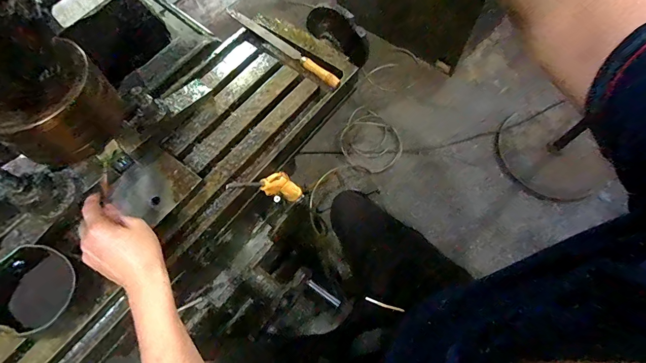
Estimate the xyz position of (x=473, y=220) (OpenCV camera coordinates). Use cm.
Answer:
(63.0, 16.4, 144.5)

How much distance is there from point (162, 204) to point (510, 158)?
4.790 feet

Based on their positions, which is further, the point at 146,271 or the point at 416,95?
the point at 416,95

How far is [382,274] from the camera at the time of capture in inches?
26.84

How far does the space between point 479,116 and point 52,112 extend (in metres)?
1.767

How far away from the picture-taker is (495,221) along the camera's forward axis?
1446 millimetres

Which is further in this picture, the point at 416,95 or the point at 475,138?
the point at 416,95

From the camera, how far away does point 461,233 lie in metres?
1.423

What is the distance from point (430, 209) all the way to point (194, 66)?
44.22 inches

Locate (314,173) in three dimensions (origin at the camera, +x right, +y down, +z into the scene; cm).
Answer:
(-3.9, -3.4, 150.7)

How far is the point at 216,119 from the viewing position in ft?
1.918

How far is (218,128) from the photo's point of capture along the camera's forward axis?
57.8 centimetres

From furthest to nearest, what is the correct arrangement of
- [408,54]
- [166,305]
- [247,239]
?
[408,54]
[247,239]
[166,305]

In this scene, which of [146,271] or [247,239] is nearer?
[146,271]

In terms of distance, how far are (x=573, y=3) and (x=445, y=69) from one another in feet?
5.096

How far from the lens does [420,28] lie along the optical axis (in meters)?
1.653

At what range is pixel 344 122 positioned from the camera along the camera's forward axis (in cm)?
165.5

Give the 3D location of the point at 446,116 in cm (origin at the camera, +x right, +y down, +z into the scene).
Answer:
(63.1, -33.3, 176.8)

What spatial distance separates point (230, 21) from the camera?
1.940m

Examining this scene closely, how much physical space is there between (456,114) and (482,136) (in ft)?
0.889

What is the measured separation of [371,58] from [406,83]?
0.219 m

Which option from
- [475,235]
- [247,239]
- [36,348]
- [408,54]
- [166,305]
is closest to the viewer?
[166,305]

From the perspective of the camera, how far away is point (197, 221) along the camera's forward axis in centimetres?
51.5
